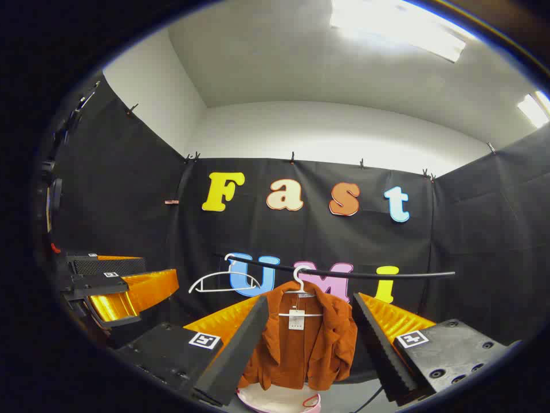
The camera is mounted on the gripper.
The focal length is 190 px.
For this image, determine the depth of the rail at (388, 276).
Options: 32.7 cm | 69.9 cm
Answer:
32.7 cm
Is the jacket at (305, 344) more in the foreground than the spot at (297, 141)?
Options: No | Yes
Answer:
Yes
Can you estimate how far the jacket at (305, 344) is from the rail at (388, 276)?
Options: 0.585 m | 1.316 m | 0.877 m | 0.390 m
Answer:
0.390 m
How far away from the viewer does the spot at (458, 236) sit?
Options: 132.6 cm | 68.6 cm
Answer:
68.6 cm
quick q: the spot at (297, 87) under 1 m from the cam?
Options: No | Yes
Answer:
No
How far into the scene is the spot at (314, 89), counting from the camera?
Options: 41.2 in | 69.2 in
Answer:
69.2 in
